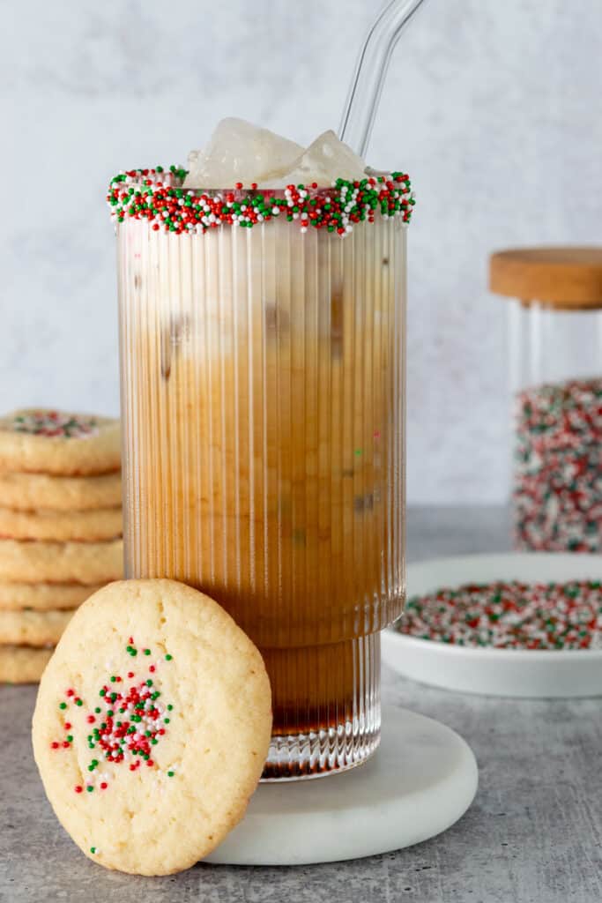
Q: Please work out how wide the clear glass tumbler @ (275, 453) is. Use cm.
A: about 6.7 cm
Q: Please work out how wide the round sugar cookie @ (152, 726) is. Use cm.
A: about 6.8 cm
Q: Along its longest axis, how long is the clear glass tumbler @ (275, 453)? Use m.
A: about 0.140 m
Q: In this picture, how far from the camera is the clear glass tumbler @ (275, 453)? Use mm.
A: about 498 mm
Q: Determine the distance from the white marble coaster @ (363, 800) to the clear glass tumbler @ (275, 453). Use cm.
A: about 8.7 cm
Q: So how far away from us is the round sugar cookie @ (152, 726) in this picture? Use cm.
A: about 48.9 cm
